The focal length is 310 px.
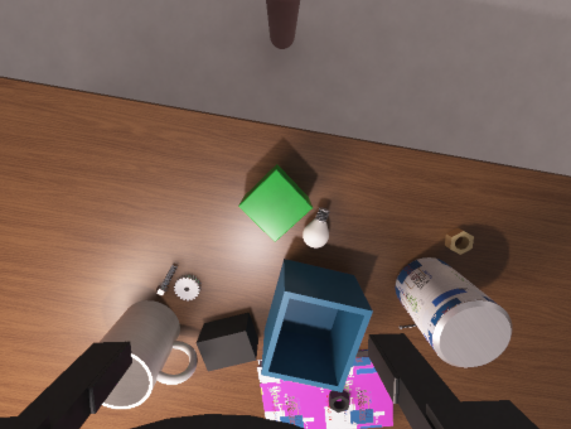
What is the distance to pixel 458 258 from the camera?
0.39 metres

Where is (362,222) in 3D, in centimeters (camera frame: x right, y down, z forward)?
(9.2, 1.0, 37.9)

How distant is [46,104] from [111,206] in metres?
0.13

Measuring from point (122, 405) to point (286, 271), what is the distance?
230mm

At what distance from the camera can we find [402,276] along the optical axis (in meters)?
0.38

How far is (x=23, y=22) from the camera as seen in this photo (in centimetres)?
111.3

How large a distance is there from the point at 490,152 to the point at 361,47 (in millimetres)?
651

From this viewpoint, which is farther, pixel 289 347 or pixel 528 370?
pixel 528 370

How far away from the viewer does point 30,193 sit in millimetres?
363

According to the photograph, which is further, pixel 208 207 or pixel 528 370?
pixel 528 370

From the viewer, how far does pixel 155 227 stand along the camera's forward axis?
37.6 centimetres

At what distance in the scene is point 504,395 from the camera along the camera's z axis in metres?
0.45

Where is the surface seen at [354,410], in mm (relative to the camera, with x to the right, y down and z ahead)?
(97, 275, 433)

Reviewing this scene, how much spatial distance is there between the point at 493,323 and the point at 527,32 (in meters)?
1.32

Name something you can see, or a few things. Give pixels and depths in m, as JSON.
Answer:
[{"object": "block", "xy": [228, 342], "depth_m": 0.372}, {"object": "can", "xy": [453, 313], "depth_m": 0.289}, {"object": "bolt", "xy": [167, 280], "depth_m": 0.384}, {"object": "bin", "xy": [314, 329], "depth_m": 0.412}, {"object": "bulb", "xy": [317, 230], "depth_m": 0.352}, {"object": "mug", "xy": [150, 348], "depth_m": 0.334}]

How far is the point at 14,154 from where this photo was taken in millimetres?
351

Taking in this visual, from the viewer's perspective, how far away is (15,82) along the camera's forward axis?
0.33m
